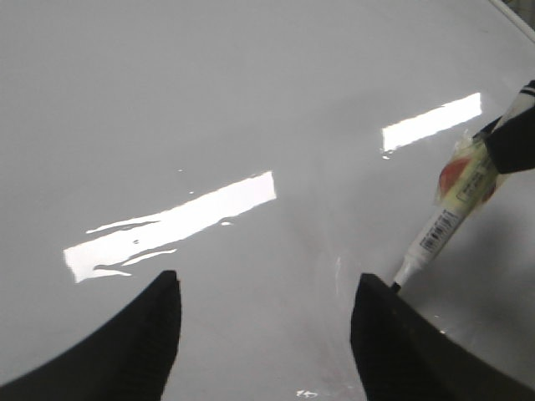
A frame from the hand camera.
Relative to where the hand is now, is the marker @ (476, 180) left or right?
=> Right
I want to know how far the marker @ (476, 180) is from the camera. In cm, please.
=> 21.5 cm
